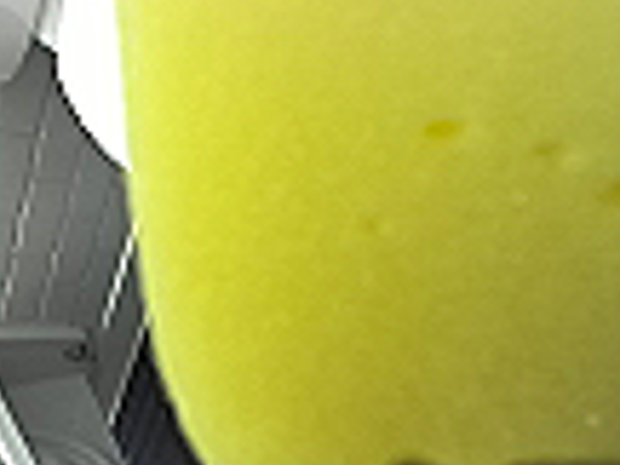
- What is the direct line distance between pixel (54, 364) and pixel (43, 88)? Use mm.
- around 563 mm
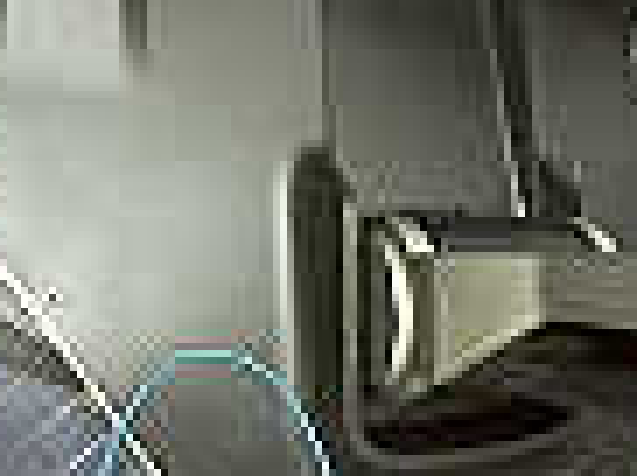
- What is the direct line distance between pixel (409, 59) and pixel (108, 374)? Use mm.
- around 355 mm
